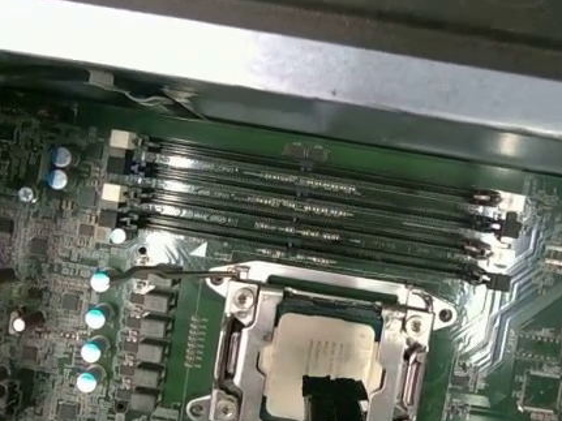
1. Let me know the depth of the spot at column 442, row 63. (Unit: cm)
5.9
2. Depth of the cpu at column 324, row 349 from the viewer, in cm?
20.7
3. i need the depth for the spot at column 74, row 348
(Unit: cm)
22.1
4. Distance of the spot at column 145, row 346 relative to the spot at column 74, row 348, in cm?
3.3
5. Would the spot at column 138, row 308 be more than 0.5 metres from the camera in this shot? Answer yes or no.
No
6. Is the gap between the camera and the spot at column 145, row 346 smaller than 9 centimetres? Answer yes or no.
No
